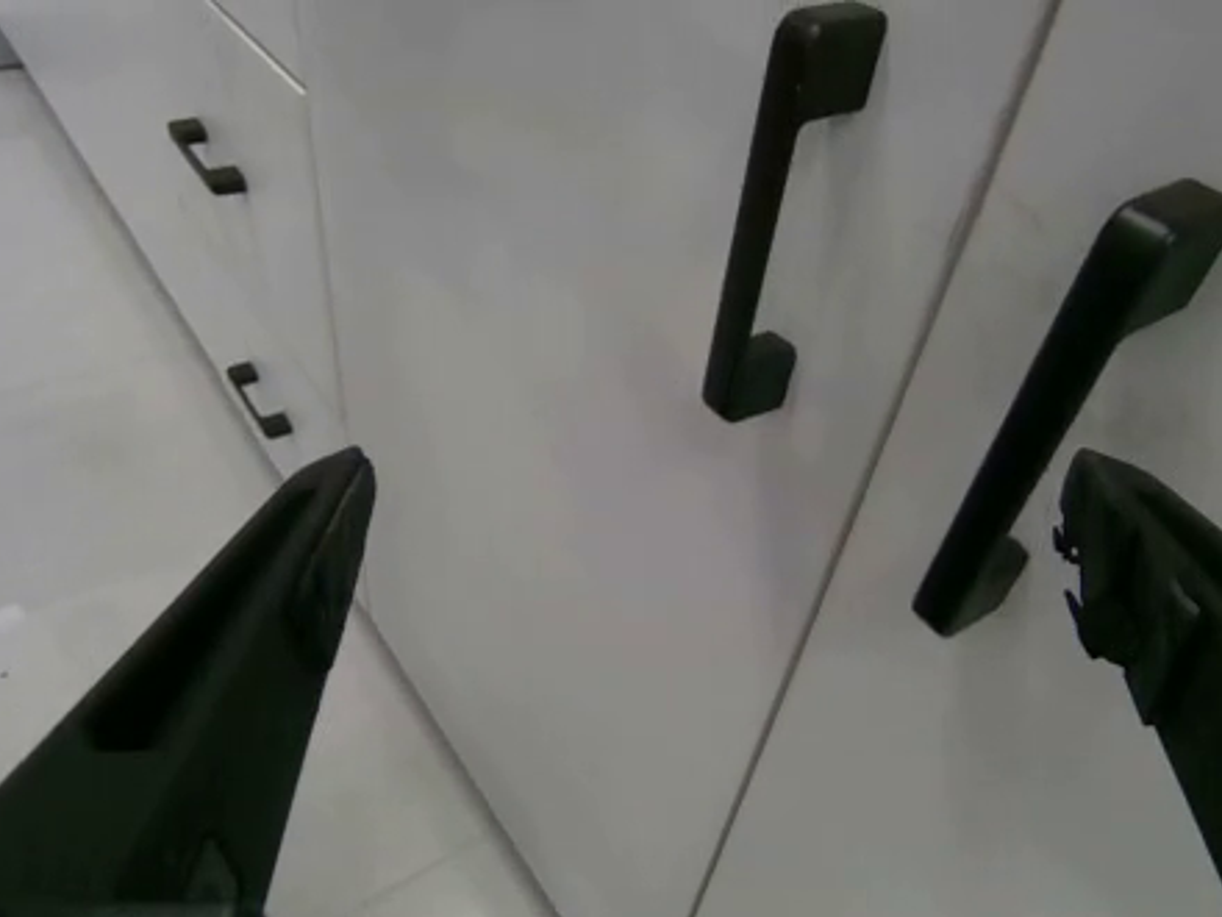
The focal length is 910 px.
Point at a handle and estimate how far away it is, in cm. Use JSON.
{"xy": [1162, 234], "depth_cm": 12.4}
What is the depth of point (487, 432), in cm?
41.3
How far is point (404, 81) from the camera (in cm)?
36.0
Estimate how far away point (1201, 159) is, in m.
0.135
